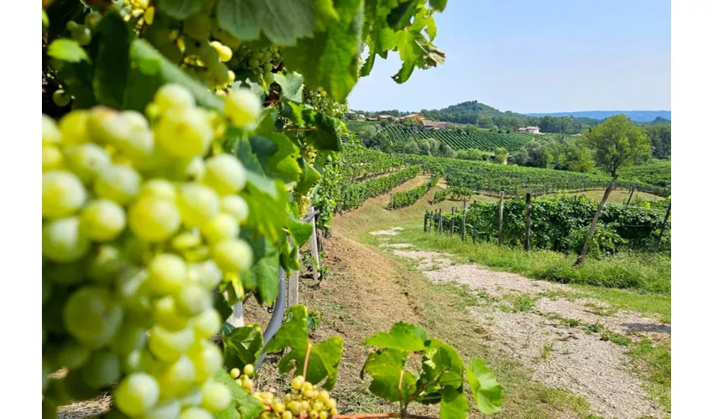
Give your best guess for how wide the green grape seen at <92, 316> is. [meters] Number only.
0.015
